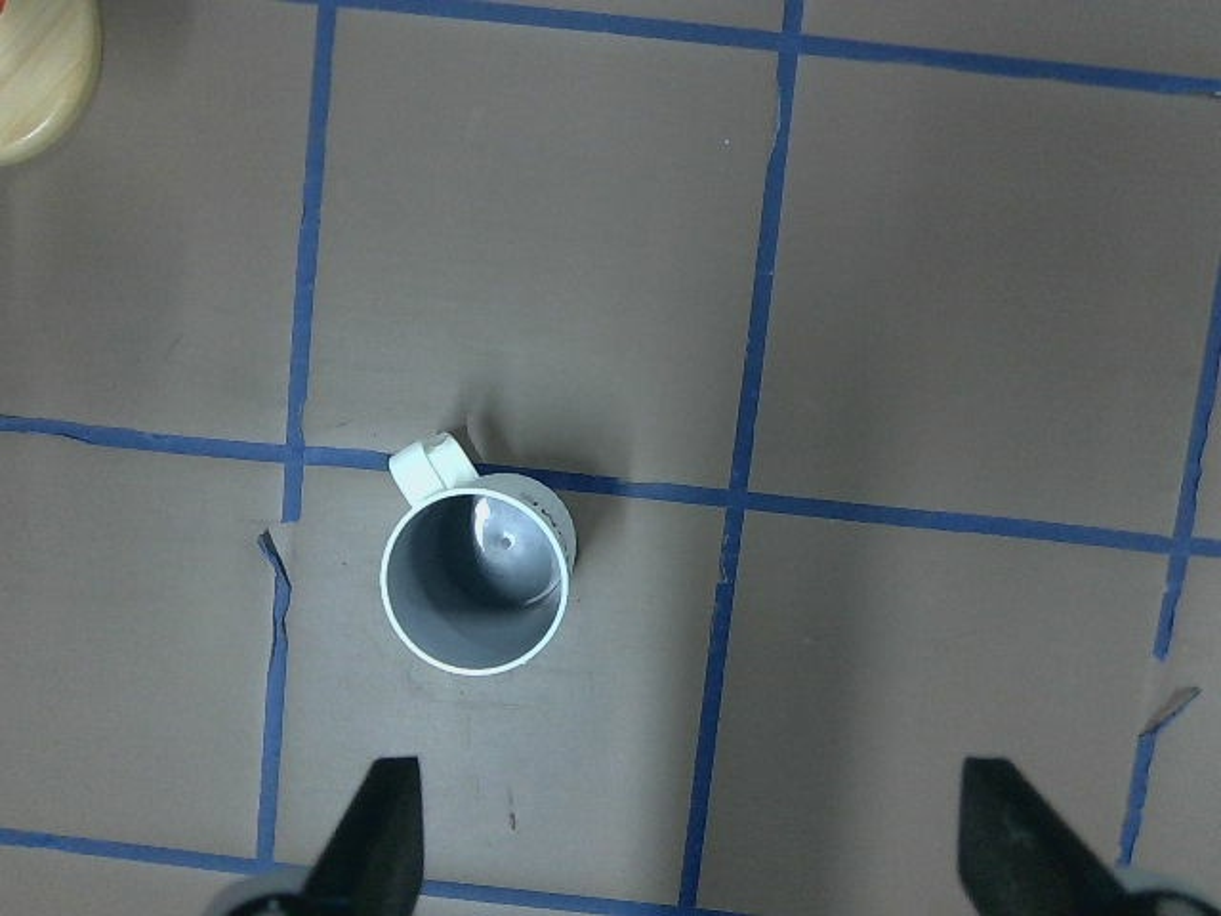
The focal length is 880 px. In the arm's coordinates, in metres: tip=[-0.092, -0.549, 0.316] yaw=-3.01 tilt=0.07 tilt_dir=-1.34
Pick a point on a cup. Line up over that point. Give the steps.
Cup: pixel (481, 552)
Spot straight below the gripper: (648, 541)
Offset right in the picture ~ -0.090 m
Offset up in the picture ~ -0.003 m
Picture right, in the arm's axes = (cos(yaw), sin(yaw)) = (cos(-3.01), sin(-3.01)) = (-0.991, -0.131)
Picture up, in the arm's axes = (-sin(yaw), cos(yaw)) = (0.131, -0.991)
Move = offset right * picture right + offset up * picture up = -0.090 * (-0.991, -0.131) + (-0.003) * (0.131, -0.991) = (0.089, 0.015) m
Goal = tip + move = (-0.092, -0.549) + (0.089, 0.015) = (-0.003, -0.534) m
Length of the move = sqrt(0.089**2 + 0.015**2) = 0.090 m
Lined up before the move (within 0.02 m)? 0.090 >= 0.02, so no
